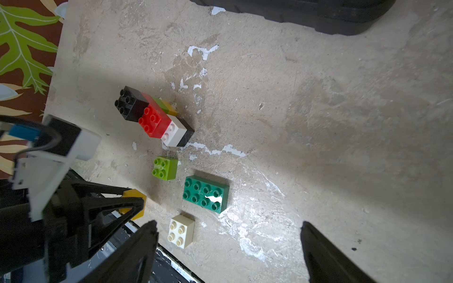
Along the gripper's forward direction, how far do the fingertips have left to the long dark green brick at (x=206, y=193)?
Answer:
Roughly 9.9 centimetres.
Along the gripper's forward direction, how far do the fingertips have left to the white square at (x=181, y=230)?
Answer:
Roughly 8.8 centimetres.
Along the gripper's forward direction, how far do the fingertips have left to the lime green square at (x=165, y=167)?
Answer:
Roughly 14.5 centimetres.
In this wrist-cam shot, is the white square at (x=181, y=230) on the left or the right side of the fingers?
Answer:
Left.
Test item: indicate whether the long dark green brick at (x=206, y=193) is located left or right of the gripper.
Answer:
Left.
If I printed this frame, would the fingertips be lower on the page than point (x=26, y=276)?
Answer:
No.
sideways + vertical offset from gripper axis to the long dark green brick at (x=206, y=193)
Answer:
Left by 2.7 centimetres, down by 6.7 centimetres.
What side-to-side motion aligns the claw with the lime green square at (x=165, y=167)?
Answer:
Left by 9.7 centimetres.
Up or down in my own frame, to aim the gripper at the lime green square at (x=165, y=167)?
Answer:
Down.
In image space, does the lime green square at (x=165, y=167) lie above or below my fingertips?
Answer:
Above.
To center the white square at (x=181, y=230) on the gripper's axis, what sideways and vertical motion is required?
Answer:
Left by 6.4 centimetres, down by 12.1 centimetres.
